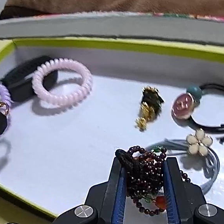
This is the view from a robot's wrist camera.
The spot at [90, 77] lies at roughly 8.7 inches from the camera.
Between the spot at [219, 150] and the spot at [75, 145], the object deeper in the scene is the spot at [75, 145].
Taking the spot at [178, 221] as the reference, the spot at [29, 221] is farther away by 3.0 inches.
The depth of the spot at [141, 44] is 7.9 inches.
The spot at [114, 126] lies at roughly 7.3 inches from the camera.
